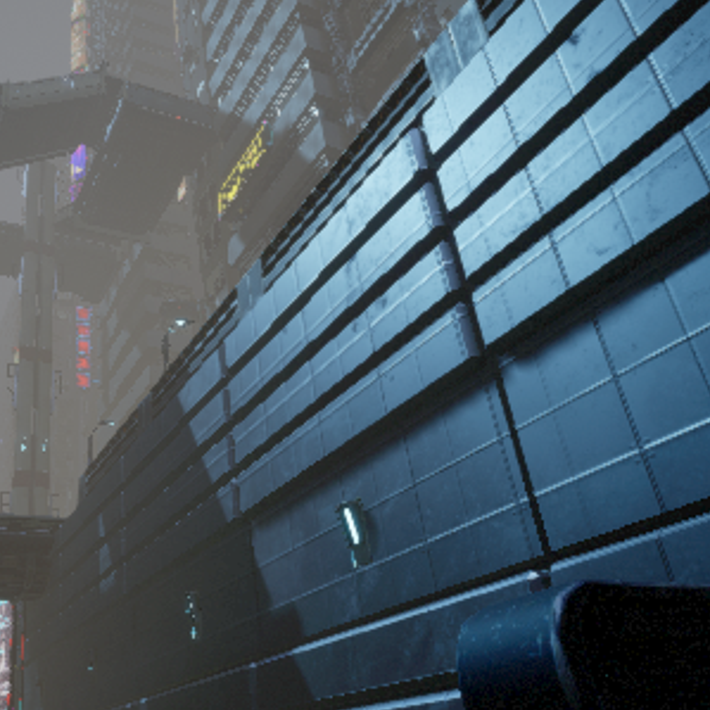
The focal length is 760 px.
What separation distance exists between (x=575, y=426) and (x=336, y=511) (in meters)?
3.90

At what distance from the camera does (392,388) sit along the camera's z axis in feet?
33.2

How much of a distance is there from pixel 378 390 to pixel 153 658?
9.36m

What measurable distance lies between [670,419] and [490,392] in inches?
83.9

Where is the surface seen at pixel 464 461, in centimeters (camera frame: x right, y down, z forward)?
(117, 125, 918)

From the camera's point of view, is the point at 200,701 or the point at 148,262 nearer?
the point at 200,701

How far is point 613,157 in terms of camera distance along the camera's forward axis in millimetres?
7958

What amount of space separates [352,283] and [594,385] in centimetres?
425

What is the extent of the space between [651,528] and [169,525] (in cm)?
1078

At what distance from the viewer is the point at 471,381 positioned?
30.5 feet

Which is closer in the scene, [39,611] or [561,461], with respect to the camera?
[561,461]

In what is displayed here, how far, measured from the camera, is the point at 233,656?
42.2 ft

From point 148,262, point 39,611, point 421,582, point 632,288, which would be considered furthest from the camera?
point 148,262

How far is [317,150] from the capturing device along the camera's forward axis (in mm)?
32695

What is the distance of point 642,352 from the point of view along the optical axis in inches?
300

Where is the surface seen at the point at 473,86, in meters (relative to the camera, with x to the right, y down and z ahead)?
(1.32, -3.21, 9.78)

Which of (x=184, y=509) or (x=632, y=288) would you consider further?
(x=184, y=509)

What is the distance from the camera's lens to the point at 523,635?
3.22 meters

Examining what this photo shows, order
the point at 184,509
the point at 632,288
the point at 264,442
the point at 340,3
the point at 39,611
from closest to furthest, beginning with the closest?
the point at 632,288, the point at 264,442, the point at 184,509, the point at 39,611, the point at 340,3

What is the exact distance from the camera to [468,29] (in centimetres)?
1074

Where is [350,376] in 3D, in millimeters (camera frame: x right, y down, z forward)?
(-146, 318, 11002)

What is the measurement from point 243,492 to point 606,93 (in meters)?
8.16

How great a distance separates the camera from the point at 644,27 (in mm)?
7933
